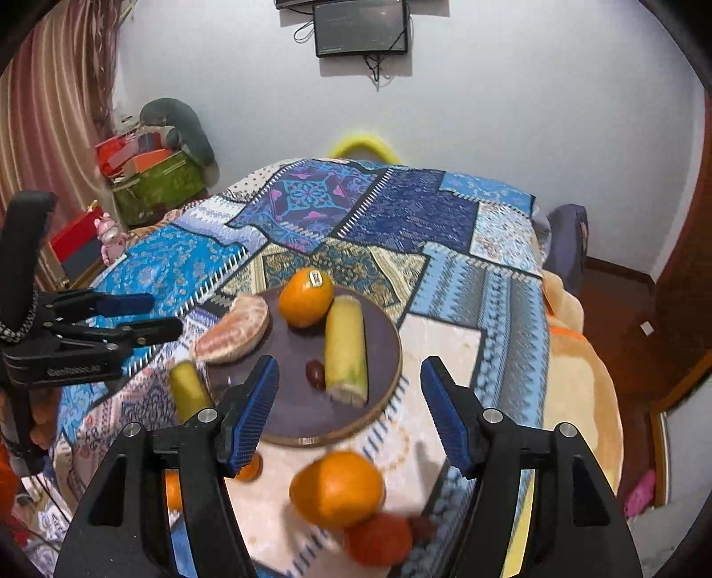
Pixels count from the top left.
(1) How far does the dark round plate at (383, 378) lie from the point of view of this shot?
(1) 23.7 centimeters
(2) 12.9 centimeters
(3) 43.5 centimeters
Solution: (1)
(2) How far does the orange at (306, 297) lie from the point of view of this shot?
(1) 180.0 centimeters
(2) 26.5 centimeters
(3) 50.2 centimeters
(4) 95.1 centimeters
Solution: (2)
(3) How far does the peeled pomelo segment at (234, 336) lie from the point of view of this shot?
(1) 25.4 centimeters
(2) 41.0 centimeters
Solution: (1)
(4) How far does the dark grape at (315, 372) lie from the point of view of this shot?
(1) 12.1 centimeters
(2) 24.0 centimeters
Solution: (2)
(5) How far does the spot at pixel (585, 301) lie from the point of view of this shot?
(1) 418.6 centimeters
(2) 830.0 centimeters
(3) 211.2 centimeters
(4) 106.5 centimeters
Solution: (4)
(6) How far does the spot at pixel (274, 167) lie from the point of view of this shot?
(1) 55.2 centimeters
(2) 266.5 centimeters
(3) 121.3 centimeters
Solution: (1)
